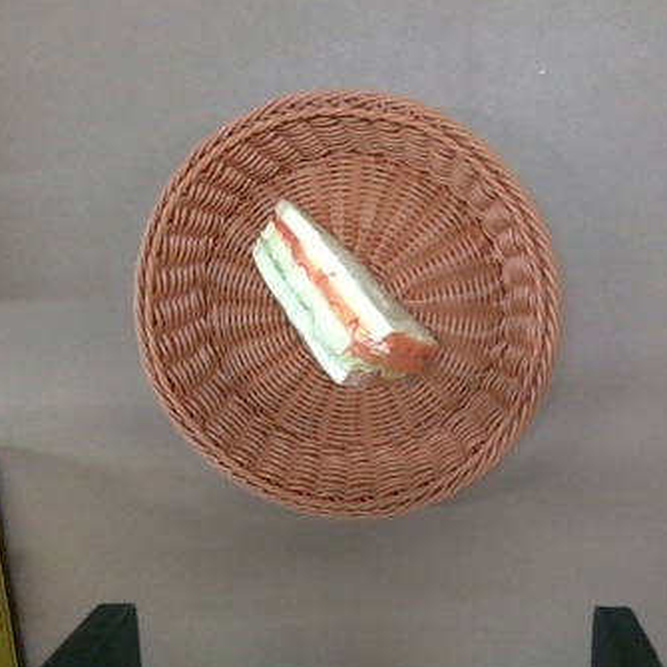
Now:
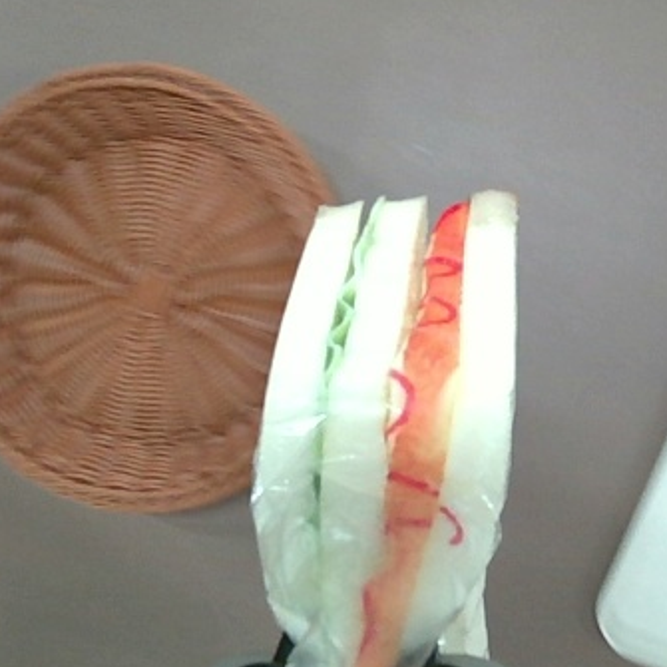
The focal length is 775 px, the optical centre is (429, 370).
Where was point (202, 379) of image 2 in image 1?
[424, 367]
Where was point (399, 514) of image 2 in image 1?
moved
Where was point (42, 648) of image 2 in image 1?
[372, 654]
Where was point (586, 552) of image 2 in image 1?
out of view
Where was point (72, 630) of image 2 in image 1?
[392, 629]
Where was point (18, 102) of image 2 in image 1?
[173, 185]
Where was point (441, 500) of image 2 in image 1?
moved
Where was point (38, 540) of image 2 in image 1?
[331, 565]
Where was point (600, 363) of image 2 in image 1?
out of view
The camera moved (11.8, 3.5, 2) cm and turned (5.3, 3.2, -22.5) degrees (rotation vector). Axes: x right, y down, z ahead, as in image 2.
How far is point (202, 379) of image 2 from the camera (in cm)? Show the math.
Match in image 1: (424, 367)
Lens distortion: small
Without the rotation = (424, 367) rotated by (-5.3, -3.2, 22.5) degrees = (369, 427)
Disparity in x = 369 - 202 = 167 px
Pixels from centre = 369 - 429 = -60 px
Depth = (focal length × move right - pixels from centre × move ahead) / disparity = (775 × 11.8 - (-60) × 2) / 167 = (9145 - (-120)) / 167 = 9265 / 167 = 55.5 cm
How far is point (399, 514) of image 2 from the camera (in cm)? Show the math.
Match in image 1: it moved, so can't triangulate
Estimated depth ≈ 12.6 cm
